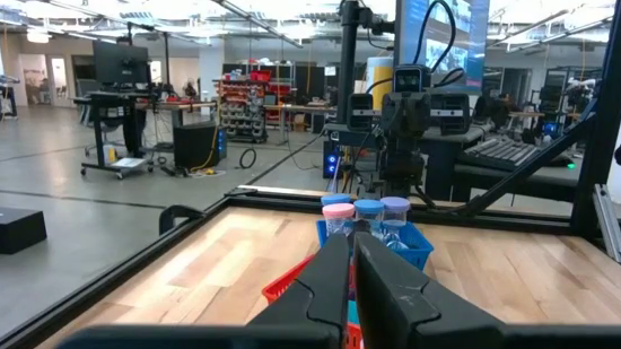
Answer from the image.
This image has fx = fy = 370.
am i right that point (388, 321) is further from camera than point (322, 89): Nope.
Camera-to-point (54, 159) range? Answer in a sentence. I'd estimate 4.66 metres.
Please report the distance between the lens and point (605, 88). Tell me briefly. Roughly 0.64 metres from the viewpoint.
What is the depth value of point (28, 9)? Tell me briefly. 5.08 metres, roughly.
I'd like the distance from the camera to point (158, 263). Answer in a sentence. Its depth is about 0.54 metres.
